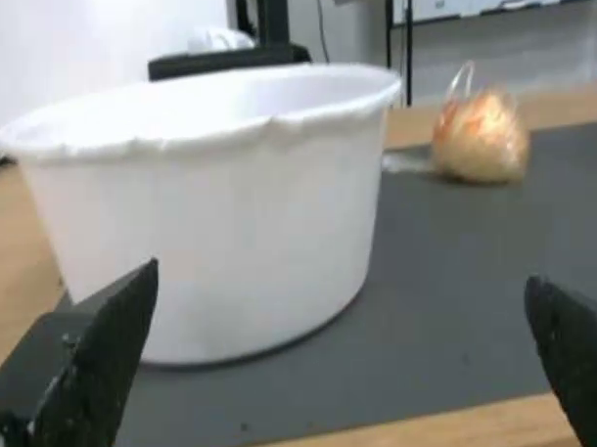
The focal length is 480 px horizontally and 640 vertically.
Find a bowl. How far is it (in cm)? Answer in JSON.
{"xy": [216, 212], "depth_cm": 20.8}
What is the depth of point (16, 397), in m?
0.081
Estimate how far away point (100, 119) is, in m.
0.337
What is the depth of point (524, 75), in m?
3.048
